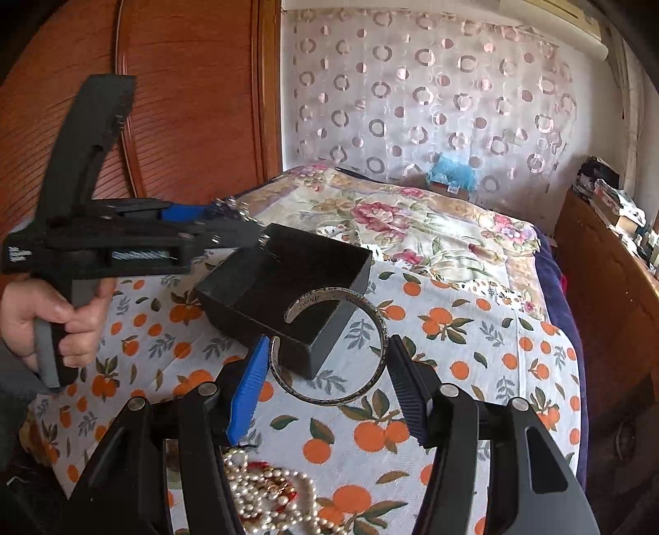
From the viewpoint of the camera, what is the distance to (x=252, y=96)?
981 millimetres

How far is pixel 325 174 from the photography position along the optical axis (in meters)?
1.310

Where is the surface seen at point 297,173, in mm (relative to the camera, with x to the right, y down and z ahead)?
(-168, -570, 1304)

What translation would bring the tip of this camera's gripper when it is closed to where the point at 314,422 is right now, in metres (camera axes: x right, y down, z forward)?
(-0.012, 0.079, 0.049)

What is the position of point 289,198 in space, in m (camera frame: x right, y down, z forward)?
(-0.171, -0.350, 1.086)

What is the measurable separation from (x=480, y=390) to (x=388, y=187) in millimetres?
1245

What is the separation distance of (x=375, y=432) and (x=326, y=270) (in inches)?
6.90

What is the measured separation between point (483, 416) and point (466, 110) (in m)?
2.000

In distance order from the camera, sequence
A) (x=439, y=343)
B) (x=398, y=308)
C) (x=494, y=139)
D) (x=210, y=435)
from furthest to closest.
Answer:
(x=494, y=139), (x=398, y=308), (x=439, y=343), (x=210, y=435)

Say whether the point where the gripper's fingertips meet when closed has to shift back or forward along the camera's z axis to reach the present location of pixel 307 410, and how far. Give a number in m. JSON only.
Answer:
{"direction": "forward", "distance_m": 0.057}

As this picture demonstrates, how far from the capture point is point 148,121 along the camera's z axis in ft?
1.947

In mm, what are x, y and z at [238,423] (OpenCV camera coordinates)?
(-29, 47, 69)

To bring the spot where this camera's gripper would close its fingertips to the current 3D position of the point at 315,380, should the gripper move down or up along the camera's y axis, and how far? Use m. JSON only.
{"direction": "down", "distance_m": 0.052}

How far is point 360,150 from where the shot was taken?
1.879 metres

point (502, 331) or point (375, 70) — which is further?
point (375, 70)

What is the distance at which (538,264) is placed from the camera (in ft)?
2.664

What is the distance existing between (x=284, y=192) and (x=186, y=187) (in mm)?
450

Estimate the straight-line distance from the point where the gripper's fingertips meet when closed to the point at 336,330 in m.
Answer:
0.088

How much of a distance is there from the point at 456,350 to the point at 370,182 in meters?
1.246

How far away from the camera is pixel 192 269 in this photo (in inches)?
12.45

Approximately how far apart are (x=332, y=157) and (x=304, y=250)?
2.008m

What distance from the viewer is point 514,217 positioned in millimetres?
1544

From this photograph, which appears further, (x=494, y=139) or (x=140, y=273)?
(x=494, y=139)

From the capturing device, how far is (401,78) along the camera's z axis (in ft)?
4.495

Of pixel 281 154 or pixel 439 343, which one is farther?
pixel 281 154

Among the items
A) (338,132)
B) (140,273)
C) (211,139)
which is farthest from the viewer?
(338,132)

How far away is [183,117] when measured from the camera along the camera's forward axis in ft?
2.369
